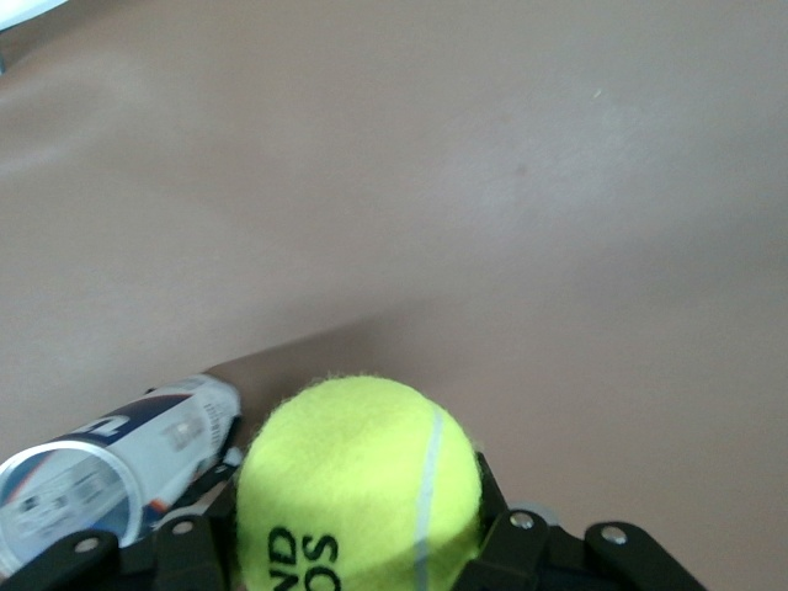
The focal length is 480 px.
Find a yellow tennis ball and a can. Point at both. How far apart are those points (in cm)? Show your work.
Yellow tennis ball: at (360, 483), depth: about 10.7 cm
Can: at (113, 498), depth: about 30.7 cm
Gap in the image plane: about 19.7 cm
Depth gap = 30.7 - 10.7 = 20.0 cm
Distance = sqrt(gap in the image plane^2 + depth gap^2) = sqrt(19.7^2 + 20.0^2) = 28.1 cm
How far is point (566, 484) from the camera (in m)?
0.445
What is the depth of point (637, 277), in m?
0.424
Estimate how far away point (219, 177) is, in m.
0.424
